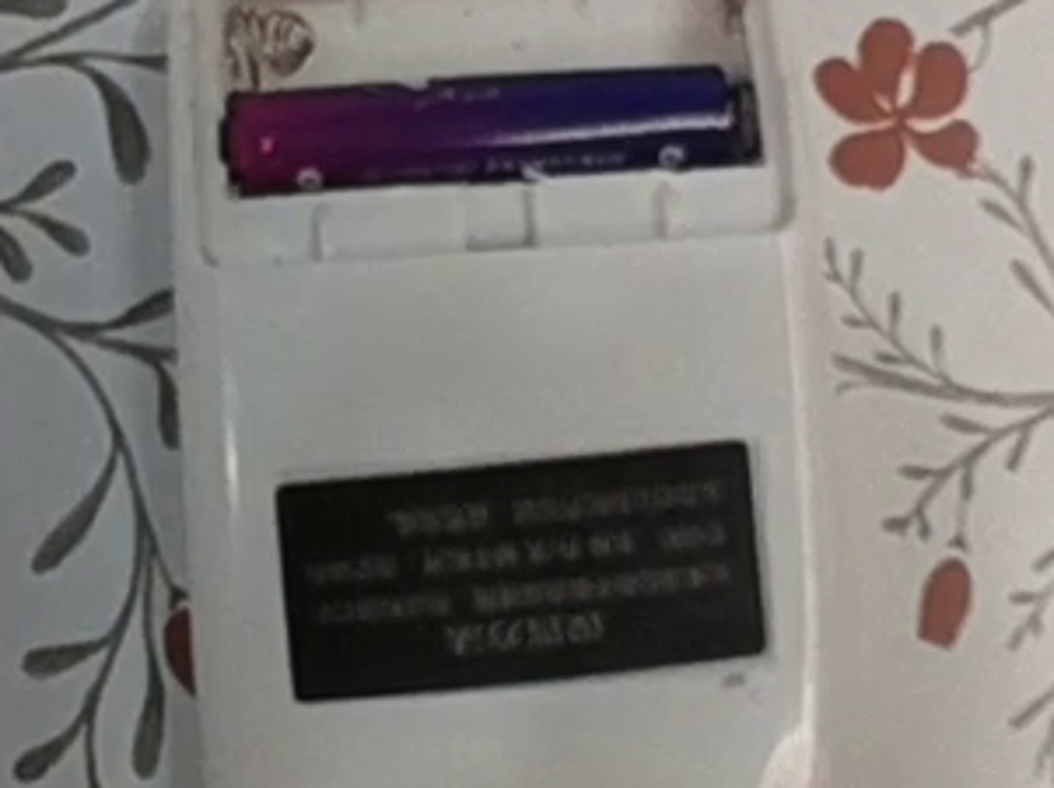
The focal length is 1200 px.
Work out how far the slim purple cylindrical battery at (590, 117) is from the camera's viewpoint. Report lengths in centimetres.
9.7 centimetres.
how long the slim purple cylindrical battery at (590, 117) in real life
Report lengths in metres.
It comes to about 0.045 metres.
